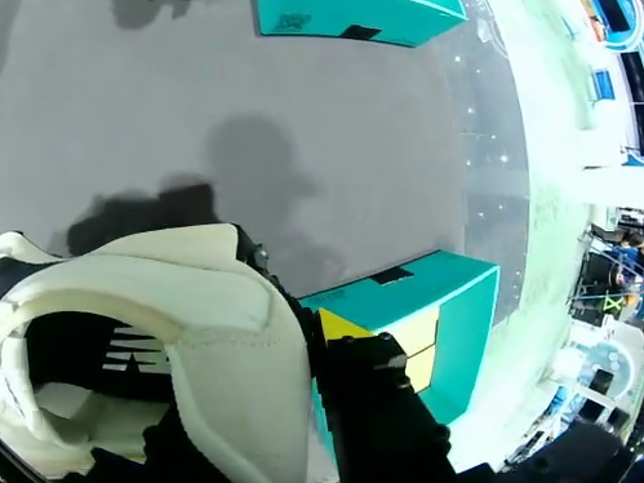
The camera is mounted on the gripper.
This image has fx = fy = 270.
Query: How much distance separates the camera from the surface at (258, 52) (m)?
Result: About 0.309 metres
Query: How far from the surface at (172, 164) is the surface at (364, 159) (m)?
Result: About 0.276 metres
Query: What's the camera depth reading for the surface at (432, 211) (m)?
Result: About 0.472 metres
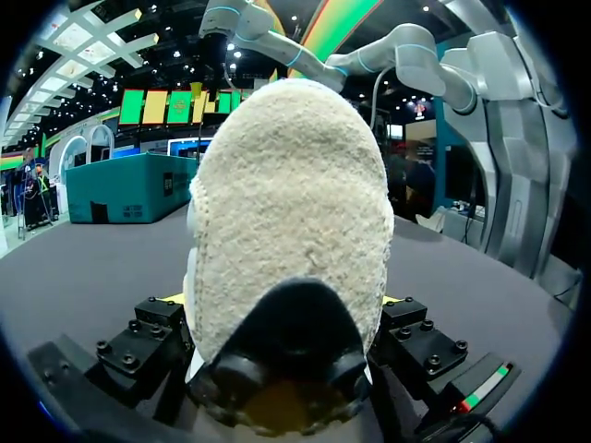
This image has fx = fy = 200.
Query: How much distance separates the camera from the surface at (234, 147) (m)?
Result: About 0.049 metres
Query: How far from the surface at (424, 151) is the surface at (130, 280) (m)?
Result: About 4.622 metres
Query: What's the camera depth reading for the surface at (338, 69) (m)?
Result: About 0.548 metres
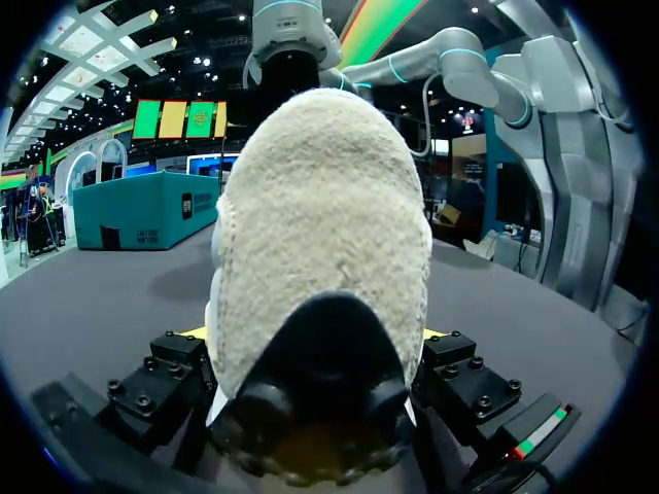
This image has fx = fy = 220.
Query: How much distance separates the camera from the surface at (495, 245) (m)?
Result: About 0.924 metres
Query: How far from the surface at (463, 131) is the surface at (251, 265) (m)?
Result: About 5.130 metres
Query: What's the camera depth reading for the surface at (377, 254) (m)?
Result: About 0.055 metres
